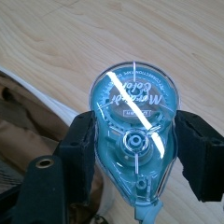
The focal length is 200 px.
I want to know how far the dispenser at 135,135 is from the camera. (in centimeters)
9.4 cm
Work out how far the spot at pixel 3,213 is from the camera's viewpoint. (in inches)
2.5 in
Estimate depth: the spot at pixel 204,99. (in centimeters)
26.8 cm
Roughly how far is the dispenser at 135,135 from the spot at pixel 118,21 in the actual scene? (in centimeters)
33.3 cm
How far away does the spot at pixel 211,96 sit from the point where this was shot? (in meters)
0.270 m
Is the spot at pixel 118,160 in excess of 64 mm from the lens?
yes
